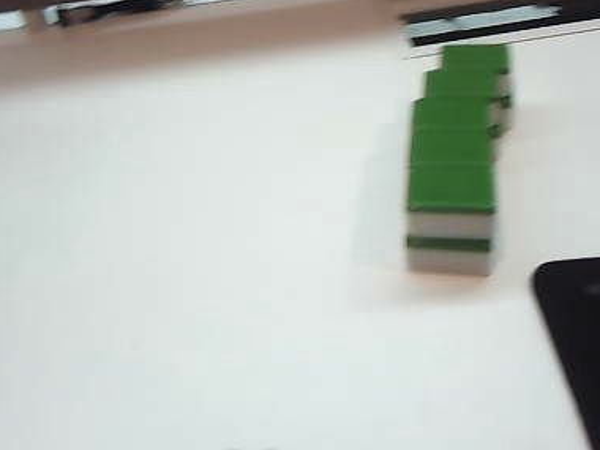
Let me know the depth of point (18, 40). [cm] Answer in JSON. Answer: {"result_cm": 64.9}
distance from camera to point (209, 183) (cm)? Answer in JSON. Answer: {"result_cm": 45.4}
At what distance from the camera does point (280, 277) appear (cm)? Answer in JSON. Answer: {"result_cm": 38.3}
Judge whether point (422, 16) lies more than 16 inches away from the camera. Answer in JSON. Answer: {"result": true}
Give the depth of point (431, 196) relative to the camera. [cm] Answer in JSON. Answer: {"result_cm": 35.0}
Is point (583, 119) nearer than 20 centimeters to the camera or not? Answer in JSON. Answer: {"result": false}
